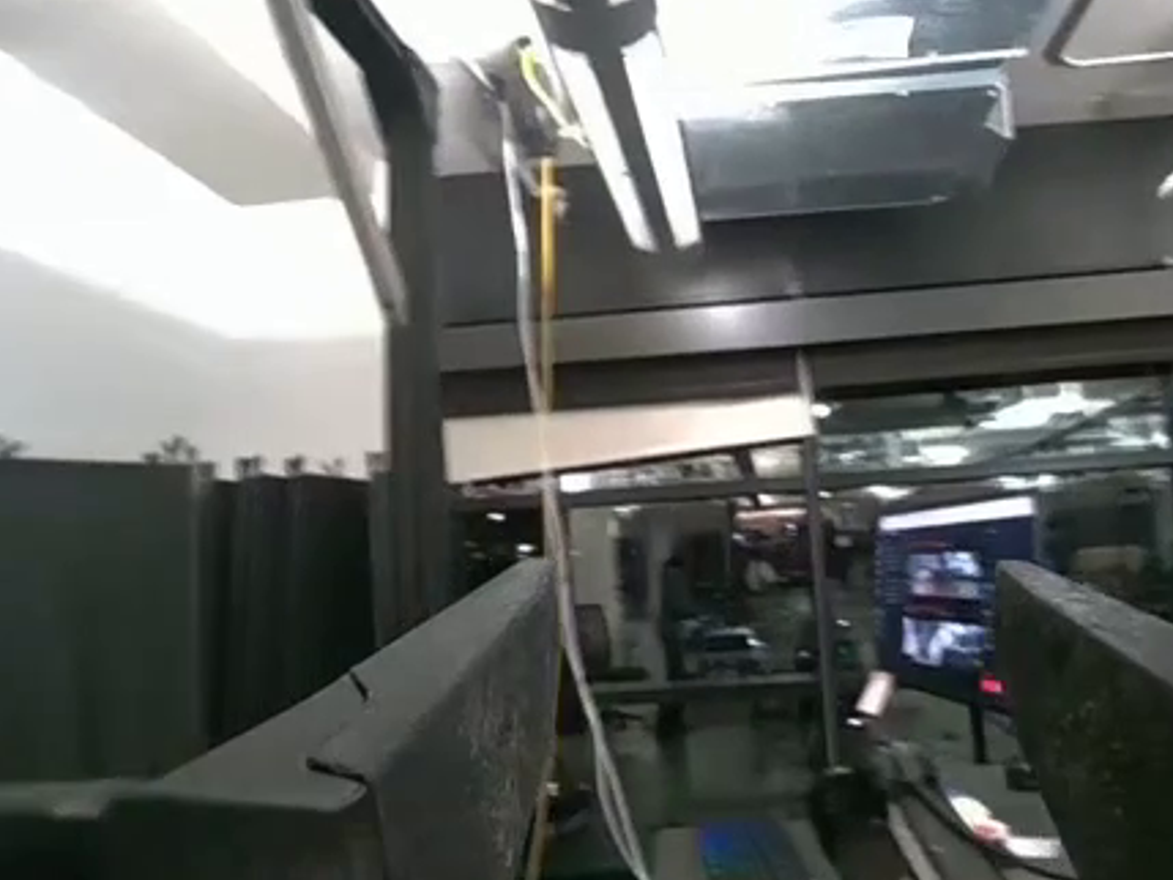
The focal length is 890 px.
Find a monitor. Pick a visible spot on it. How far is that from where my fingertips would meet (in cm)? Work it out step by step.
Where the fingertips would meet: at (792, 589), depth ≈ 10.9 cm
Monitor: at (947, 545), depth ≈ 144.5 cm
Ahead = object depth - fingertip depth = 144.5 - 10.9 = 133.6 cm
Right of the fingertips ≈ 38.3 cm
Down from the fingertips ≈ 15.5 cm
Distance = √(ahead² + right² + down²) = √(133.6² + 38.3² + 15.5²) = 139.8 cm
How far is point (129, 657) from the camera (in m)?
2.193
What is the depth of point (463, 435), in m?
3.736
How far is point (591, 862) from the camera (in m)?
3.564
